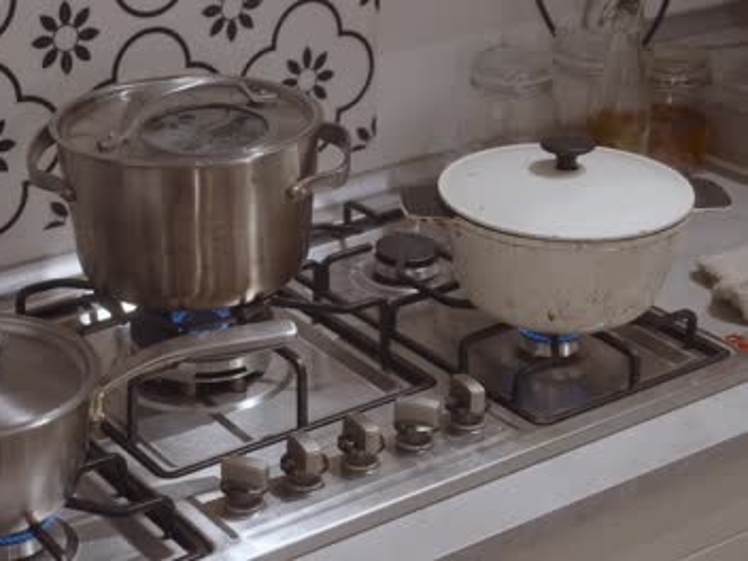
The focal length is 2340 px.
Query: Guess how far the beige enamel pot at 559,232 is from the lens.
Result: 2.00m
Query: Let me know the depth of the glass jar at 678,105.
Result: 2.56m
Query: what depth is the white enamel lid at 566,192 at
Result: 2.06m
